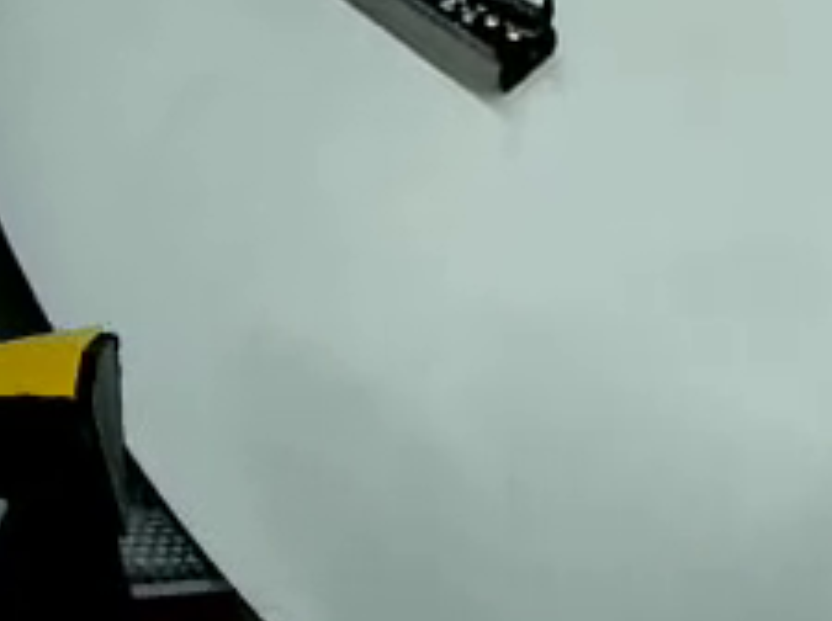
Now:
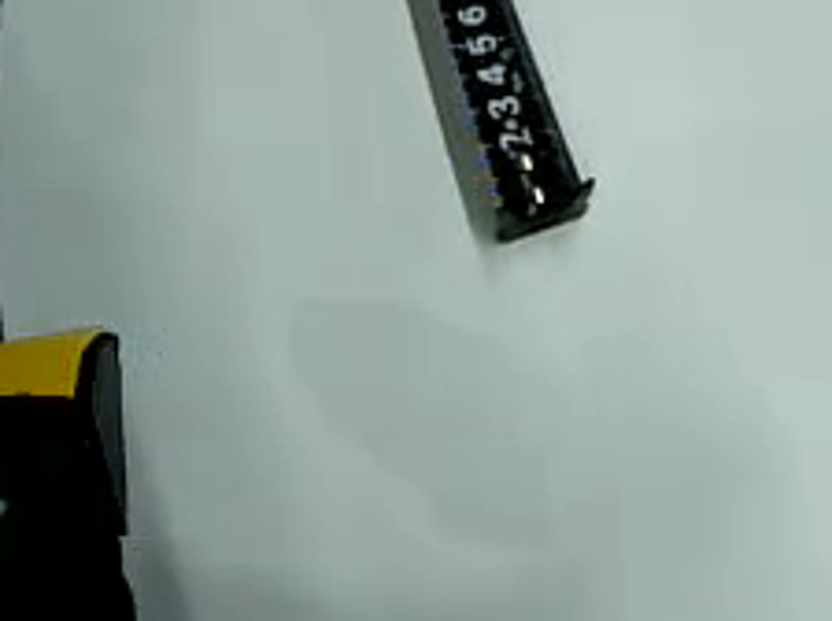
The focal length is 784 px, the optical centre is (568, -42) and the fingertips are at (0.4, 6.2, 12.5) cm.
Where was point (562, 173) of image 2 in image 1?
[525, 16]
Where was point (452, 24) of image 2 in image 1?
out of view
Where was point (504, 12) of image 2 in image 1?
out of view
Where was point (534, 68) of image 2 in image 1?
out of view
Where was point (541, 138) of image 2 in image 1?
[496, 3]
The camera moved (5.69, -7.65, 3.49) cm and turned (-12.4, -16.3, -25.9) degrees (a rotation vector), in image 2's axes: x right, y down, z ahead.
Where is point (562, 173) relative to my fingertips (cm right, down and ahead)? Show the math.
In image 1: (525, 16)
Lens distortion: small
Corrected for the turn = (525, 16) rotated by (12.4, 16.3, 25.9) degrees = (762, -125)
Parallax in y = -125 - 173 = -298 px
Pixels from centre = -125 - (-42) = -83 px
Depth = (focal length * move down - pixels from centre * move ahead) / parallax = (784 * (-7.65) - (-83) * 3.49) / (-298) = (-5997.6 - (-289.67)) / (-298) = -5707.93 / (-298) = 19.2 cm
Right of the camera = (x - centre x) * depth / focal length = (562 - 568) * 19.2 / 784 = -0.1 cm
Down from the camera = (y - centre y) * depth / focal length = (173 - (-42)) * 19.2 / 784 = 5.3 cm
Offset = (right, down, depth) - fingertips = (-0.1, 5.3, 19.2) - (0.4, 6.2, 12.5) = (-0.5, -0.9, 6.7) cm
Would closing now pinch that exact spot? no
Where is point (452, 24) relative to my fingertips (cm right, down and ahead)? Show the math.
In image 1: out of view, so can't triangulate
Estimated depth: about 21.4 cm
Right of the camera = (x - centre x) * depth / focal length = (452 - 568) * 21.4 / 784 = -3.2 cm
Down from the camera = (y - centre y) * depth / focal length = (24 - (-42)) * 21.4 / 784 = 1.8 cm
Offset = (right, down, depth) - fingertips = (-3.2, 1.8, 21.4) - (0.4, 6.2, 12.5) = (-3.6, -4.4, 8.9) cm
Would closing now pinch that exact spot? no
